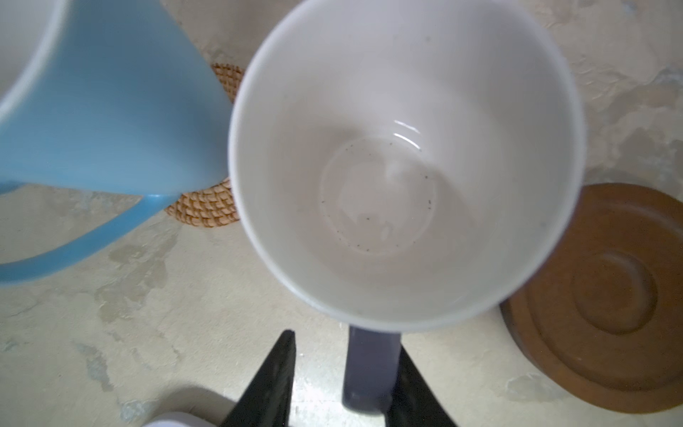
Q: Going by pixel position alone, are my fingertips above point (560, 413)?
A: yes
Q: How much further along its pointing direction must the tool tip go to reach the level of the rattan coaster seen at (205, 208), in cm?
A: 8.3cm
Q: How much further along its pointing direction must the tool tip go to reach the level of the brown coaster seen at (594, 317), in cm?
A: 2.7cm
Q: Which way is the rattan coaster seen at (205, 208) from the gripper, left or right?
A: left
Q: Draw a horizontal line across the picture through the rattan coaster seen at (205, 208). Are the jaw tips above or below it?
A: below
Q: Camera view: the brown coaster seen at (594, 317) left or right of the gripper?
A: right
